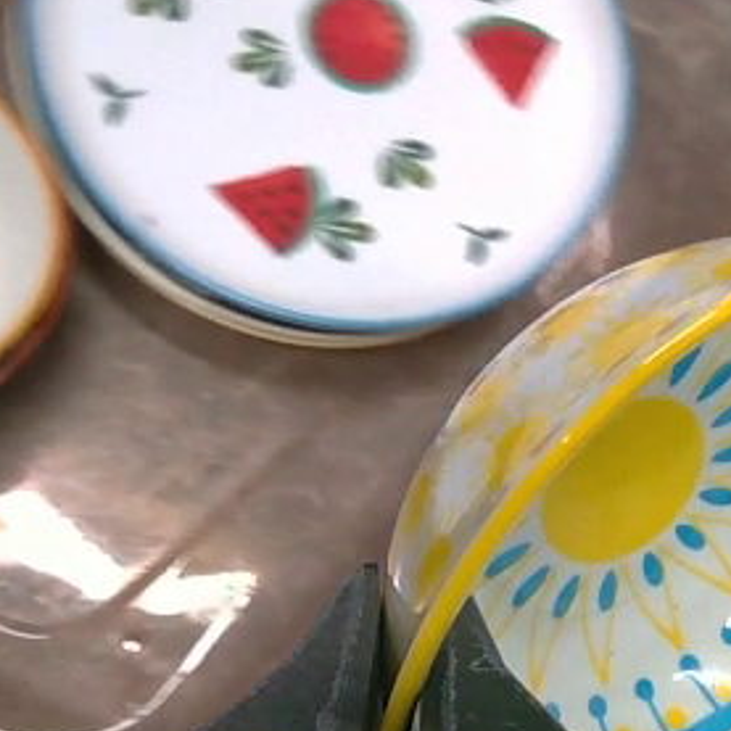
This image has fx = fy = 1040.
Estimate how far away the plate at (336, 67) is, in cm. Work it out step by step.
Real size ≈ 20.5 cm
Opposite edges: (35, 85), (629, 85)
Size in the image = 629 − 35 = 594 px
Distance = focal length × real size / size in the image = 1040 × 20.5 / 594 = 35.9 cm
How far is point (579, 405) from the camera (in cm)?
10.4
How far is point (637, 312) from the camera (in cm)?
11.7
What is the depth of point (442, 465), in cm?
13.1
